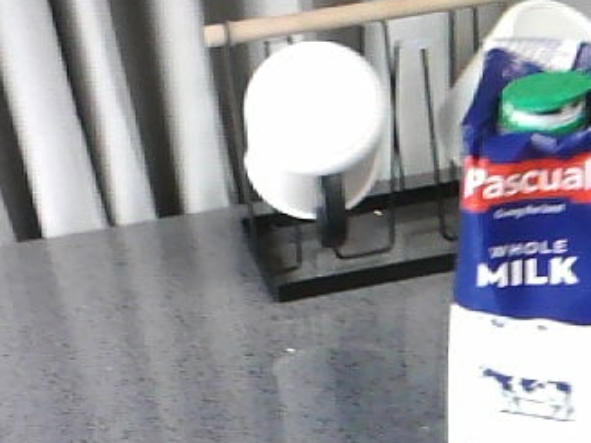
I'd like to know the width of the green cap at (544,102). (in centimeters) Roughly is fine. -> 3
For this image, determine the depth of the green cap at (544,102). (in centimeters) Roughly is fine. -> 33
